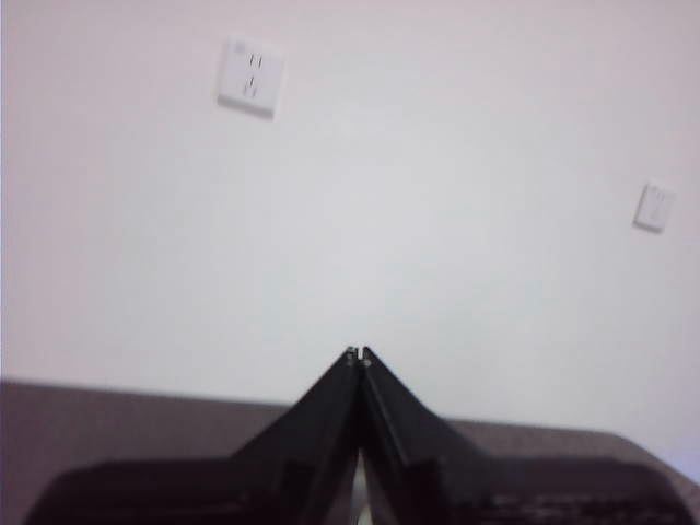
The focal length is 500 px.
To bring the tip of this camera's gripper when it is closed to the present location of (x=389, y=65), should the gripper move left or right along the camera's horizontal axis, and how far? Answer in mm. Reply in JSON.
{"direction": "right", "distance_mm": 51}

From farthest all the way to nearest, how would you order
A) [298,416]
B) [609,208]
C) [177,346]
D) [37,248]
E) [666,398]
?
[666,398]
[609,208]
[177,346]
[37,248]
[298,416]

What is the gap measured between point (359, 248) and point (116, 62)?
1.501 ft

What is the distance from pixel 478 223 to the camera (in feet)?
3.018

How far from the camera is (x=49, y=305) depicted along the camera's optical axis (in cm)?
74.2

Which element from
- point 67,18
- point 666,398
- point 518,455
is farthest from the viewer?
point 666,398

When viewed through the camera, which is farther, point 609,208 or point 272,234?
point 609,208

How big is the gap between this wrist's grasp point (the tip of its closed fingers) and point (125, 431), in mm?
661

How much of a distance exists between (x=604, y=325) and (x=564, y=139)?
0.410 m

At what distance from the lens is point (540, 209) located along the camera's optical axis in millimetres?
947

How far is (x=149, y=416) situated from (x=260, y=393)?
0.659ft

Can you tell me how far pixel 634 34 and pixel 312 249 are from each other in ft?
2.312

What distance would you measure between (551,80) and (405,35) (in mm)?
285

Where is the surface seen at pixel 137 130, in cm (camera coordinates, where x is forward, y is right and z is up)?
(72.3, -32.0, 19.2)

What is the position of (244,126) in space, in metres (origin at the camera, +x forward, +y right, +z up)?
(0.764, -0.175, 0.210)

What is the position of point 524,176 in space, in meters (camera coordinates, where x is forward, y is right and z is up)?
(0.921, 0.307, 0.160)

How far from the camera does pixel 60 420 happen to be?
2.172ft

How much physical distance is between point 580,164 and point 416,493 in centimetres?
99.3

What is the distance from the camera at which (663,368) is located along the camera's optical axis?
3.713ft

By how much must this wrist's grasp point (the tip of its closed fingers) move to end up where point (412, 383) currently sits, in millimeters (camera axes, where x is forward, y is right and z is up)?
(834, 106, -208)

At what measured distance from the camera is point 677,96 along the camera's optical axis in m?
0.960

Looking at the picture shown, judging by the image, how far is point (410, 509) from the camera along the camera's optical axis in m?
0.070

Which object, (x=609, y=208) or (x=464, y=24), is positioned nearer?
(x=464, y=24)

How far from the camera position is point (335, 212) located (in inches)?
33.10

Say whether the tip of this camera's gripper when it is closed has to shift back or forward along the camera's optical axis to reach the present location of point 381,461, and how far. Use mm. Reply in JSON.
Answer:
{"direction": "back", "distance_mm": 41}

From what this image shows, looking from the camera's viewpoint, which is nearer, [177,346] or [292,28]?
[292,28]

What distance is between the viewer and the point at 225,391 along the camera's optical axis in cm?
86.1
